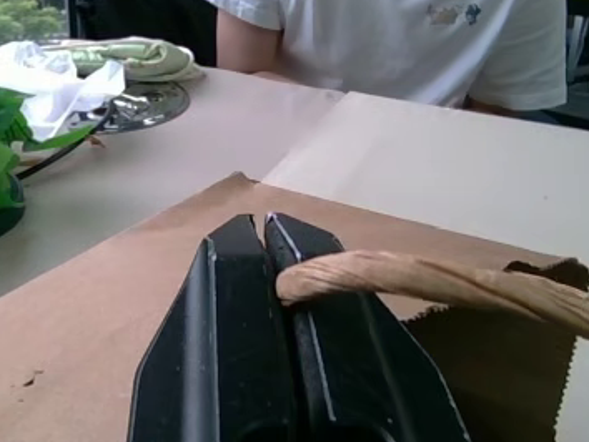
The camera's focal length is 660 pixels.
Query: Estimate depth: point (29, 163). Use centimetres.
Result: 49.6 centimetres
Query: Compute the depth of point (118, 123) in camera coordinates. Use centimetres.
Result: 61.8 centimetres
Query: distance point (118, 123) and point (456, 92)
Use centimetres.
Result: 49.1 centimetres
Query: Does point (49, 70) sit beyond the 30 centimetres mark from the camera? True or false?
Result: True
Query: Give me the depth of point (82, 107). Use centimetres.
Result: 56.2 centimetres
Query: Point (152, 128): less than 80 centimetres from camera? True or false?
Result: True
